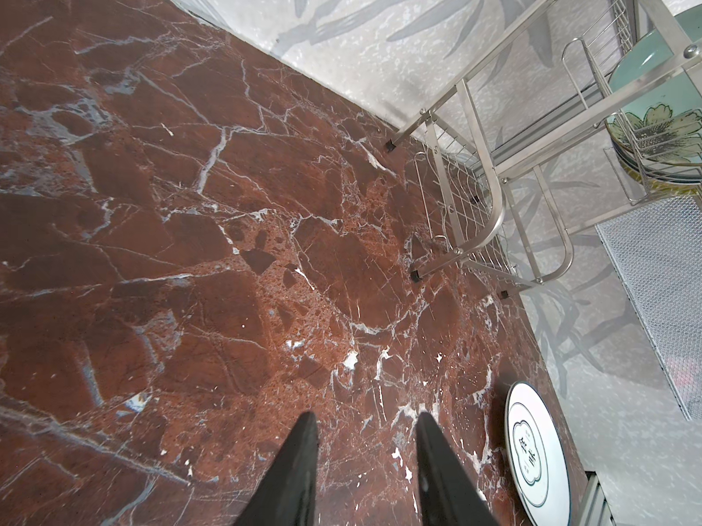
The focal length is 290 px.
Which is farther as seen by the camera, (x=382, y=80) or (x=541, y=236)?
(x=541, y=236)

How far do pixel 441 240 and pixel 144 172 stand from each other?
0.431 m

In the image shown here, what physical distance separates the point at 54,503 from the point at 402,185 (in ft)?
1.575

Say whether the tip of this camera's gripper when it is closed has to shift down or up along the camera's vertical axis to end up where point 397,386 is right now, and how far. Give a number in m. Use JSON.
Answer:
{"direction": "down", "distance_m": 0.081}

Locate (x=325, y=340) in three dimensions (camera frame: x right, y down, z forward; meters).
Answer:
(-0.024, 0.071, 0.294)

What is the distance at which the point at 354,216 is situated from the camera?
0.388 meters

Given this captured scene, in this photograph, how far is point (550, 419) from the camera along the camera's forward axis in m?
0.514

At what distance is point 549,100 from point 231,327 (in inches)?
30.97

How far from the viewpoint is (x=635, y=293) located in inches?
20.23

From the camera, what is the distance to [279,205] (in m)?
0.315

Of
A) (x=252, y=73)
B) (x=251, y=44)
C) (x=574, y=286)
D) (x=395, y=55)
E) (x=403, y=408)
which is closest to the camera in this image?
(x=403, y=408)

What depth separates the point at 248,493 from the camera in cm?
21.1

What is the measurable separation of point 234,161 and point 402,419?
306 millimetres

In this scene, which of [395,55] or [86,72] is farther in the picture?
[395,55]

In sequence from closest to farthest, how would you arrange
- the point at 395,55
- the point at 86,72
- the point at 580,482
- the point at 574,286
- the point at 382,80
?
the point at 86,72 < the point at 395,55 < the point at 382,80 < the point at 580,482 < the point at 574,286

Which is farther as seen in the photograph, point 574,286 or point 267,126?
point 574,286

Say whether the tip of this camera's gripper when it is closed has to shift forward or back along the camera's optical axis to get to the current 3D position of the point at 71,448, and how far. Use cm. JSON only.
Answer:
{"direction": "forward", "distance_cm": 7.5}

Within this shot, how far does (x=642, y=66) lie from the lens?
0.340 metres

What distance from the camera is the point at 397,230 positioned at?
0.442 metres

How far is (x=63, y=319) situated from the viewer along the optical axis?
18.5 cm

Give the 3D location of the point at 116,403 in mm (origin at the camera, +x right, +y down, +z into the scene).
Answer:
(-139, 78, 186)

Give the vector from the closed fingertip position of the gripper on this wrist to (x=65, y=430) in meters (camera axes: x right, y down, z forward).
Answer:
(-0.159, 0.034, 0.076)

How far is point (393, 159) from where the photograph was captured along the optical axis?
0.511m

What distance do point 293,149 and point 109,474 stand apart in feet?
1.005

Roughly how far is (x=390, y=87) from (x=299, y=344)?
45.9 cm

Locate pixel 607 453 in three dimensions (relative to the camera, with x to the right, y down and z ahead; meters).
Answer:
(0.555, 0.385, 0.600)

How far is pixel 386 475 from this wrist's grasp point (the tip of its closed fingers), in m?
0.239
